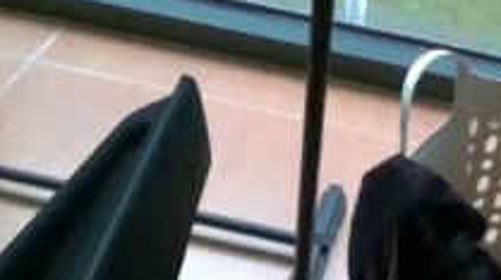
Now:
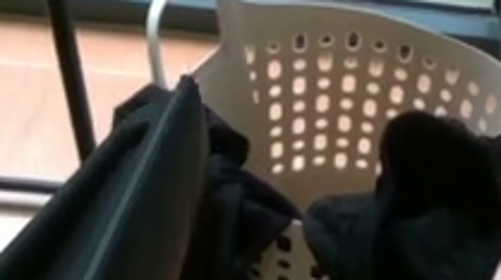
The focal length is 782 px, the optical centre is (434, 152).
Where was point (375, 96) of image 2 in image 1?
out of view
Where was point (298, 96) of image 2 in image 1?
out of view
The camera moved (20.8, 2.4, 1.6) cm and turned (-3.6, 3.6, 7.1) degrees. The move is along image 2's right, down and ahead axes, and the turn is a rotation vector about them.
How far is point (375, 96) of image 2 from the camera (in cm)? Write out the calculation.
Same point in image 1: out of view, so can't triangulate
Depth ≈ 107.2 cm
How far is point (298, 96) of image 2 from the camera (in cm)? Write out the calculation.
Same point in image 1: out of view, so can't triangulate
Depth ≈ 104.7 cm
